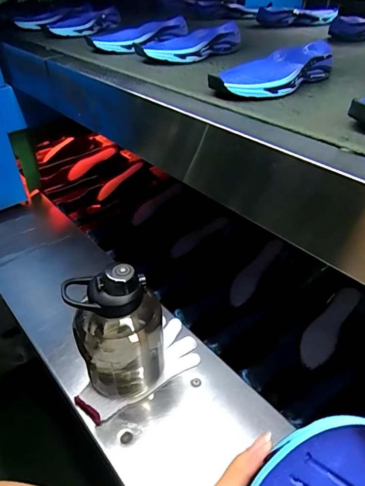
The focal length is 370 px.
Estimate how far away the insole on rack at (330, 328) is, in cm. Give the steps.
Edges: (348, 287), (307, 368)
Actual size ≈ 17.3 cm
Size in pixels = √((348 − 307)² + (368 − 287)²) = 91 px
Depth = focal length × actual size / size in pixels = 370 × 17.3 / 91 = 70.3 cm
